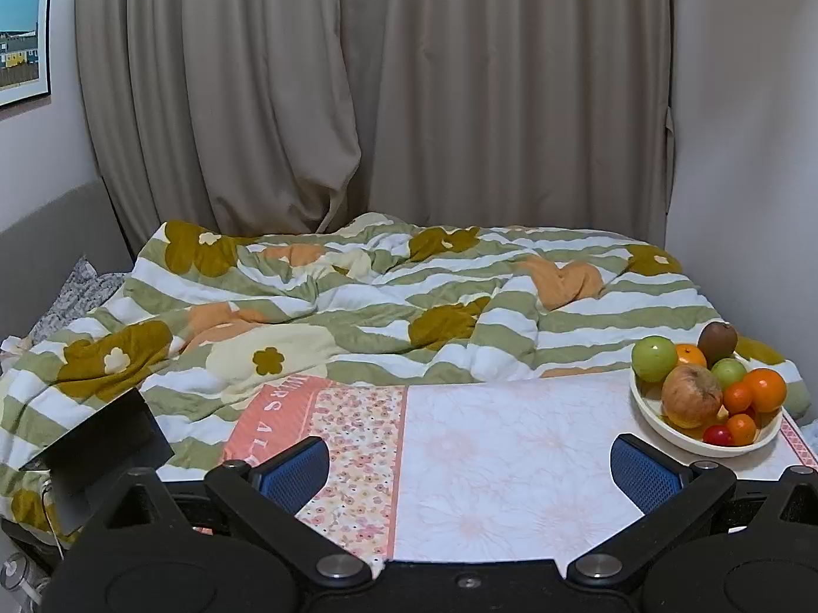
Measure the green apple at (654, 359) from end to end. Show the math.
Real size ≈ 5.3 cm
Endpoints: (654, 335), (654, 382)
Apparent size = 382 - 335 = 47 px
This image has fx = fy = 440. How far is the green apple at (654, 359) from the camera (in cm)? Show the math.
Distance = focal length * real size / apparent size = 440 * 5.3 / 47 = 49.6 cm
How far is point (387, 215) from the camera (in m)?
1.52
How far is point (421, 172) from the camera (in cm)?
148.1
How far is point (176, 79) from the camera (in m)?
1.05
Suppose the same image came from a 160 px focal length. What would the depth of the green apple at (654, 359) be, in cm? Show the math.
Distance = focal length * real size / apparent size = 160 * 5.3 / 47 = 18.0 cm
